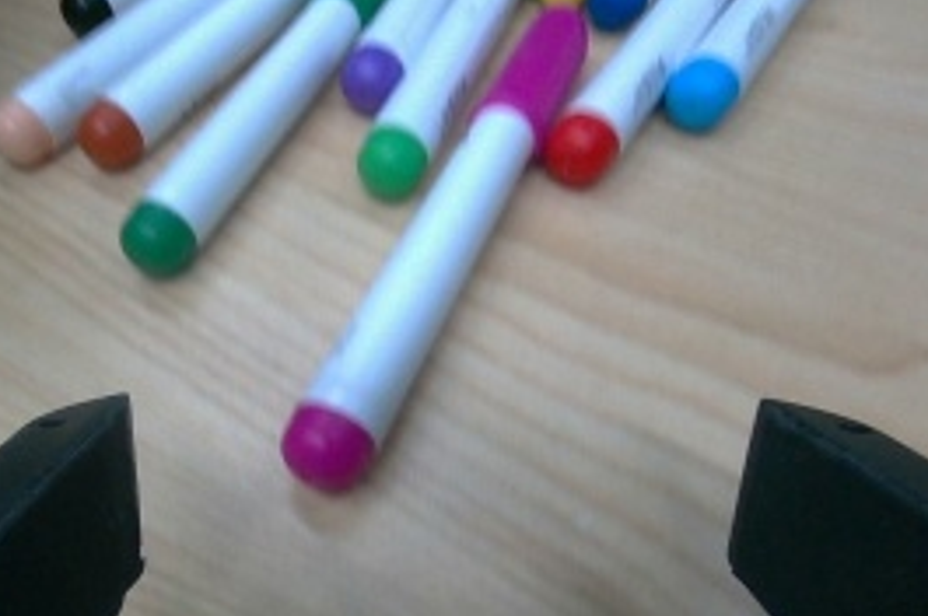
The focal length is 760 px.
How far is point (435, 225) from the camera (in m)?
0.145
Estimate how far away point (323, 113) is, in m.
0.187
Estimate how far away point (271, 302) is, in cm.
15.5
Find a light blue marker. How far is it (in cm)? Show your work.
Position in the image: (709, 82)
Edges: (712, 31), (759, 69)
Apparent size = sqrt((759 - 712)^2 + (69 - 31)^2) = 60 px
Real size ≈ 1.4 cm
Distance = focal length * real size / apparent size = 760 * 1.4 / 60 = 17.7 cm
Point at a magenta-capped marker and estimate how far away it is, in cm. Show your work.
Position in the image: (534, 82)
Edges: (511, 58), (568, 86)
Apparent size = sqrt((568 - 511)^2 + (86 - 58)^2) = 64 px
Real size ≈ 1.4 cm
Distance = focal length * real size / apparent size = 760 * 1.4 / 64 = 16.6 cm
